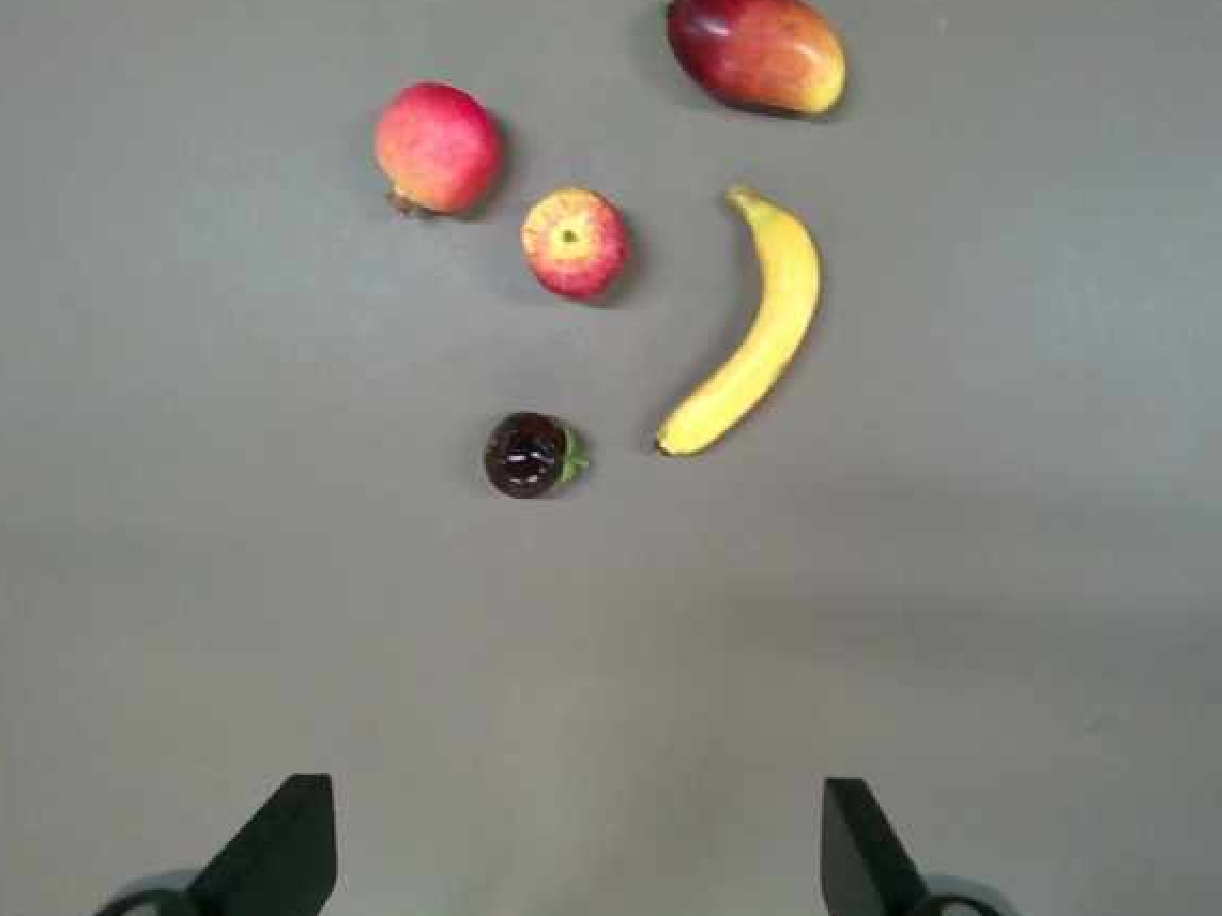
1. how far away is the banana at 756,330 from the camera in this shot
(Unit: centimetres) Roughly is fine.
57 cm
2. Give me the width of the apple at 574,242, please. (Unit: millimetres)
69 mm
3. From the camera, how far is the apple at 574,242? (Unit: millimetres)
534 mm
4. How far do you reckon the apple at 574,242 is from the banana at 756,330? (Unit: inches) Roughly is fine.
5 in
